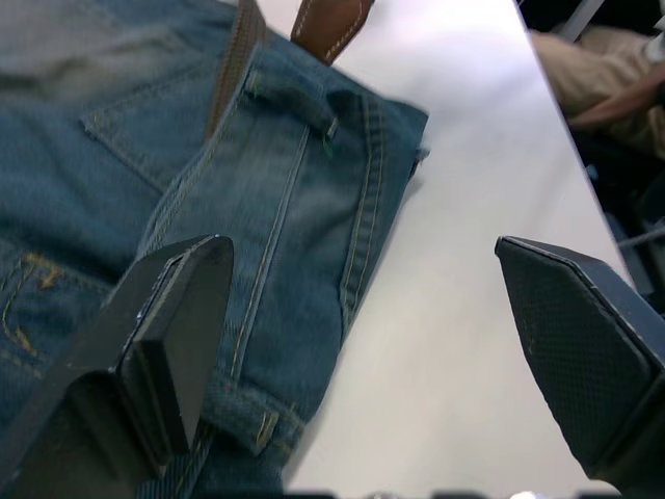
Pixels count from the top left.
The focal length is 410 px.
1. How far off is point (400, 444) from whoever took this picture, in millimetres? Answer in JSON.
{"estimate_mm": 149}
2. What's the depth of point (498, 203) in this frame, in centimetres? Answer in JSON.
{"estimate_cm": 23.7}
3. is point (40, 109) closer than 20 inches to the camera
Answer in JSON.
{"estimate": true}
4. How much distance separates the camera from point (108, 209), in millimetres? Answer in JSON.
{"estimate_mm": 167}
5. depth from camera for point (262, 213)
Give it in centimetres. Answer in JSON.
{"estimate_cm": 17.7}
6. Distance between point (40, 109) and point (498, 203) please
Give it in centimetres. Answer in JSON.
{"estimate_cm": 24.1}
